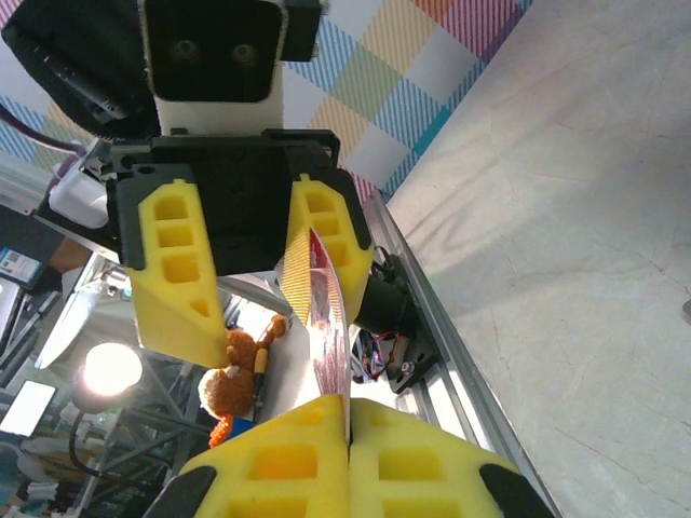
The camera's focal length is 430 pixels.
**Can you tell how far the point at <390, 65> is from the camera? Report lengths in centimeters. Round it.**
66 cm

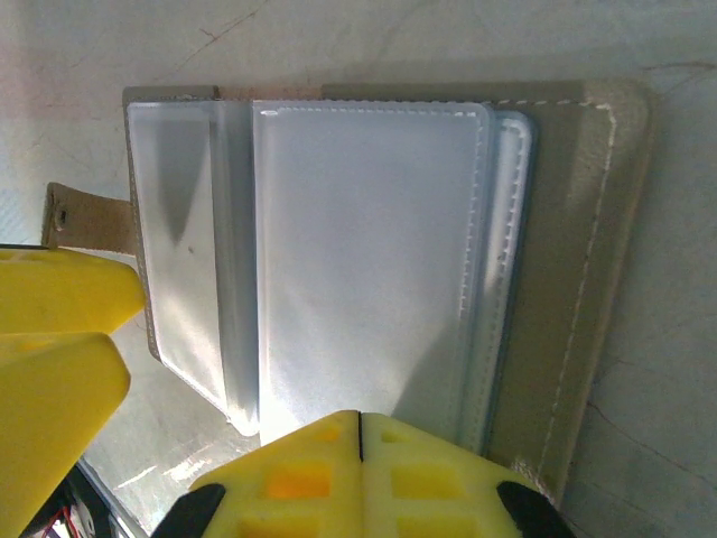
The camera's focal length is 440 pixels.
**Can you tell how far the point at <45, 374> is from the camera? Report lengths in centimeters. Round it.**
8 cm

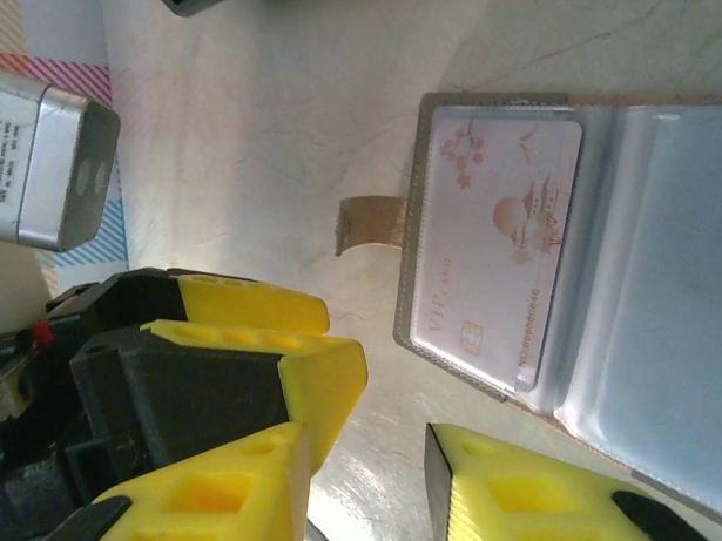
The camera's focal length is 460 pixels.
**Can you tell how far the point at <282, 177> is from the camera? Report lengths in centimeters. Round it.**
27 cm

